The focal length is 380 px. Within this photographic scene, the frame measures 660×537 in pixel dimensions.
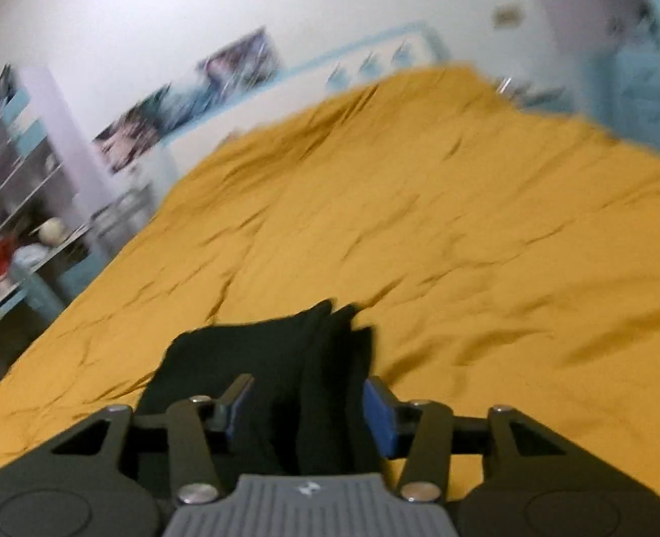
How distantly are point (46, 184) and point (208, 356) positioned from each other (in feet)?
8.116

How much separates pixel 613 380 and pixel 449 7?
6.516 ft

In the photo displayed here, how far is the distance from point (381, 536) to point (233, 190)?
160.1 cm

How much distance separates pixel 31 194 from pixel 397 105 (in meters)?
2.423

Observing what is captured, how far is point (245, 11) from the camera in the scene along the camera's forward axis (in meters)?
1.660

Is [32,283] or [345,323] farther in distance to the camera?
[32,283]

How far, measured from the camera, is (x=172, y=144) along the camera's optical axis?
2.007m

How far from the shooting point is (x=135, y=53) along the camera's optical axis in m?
1.780

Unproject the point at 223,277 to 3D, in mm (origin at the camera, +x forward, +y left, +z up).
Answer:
(690, 197, -15)

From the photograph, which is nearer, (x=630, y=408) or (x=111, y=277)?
(x=630, y=408)

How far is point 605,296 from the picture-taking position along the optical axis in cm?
23.5

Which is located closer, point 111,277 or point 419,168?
point 419,168

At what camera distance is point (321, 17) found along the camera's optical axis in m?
1.647

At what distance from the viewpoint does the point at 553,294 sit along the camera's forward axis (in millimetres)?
271

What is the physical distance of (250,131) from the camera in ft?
6.272

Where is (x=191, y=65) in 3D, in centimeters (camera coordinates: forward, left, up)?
(181.3, 75.4, 115.4)

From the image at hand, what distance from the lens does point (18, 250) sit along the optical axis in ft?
6.636

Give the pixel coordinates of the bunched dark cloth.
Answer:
(285, 359)
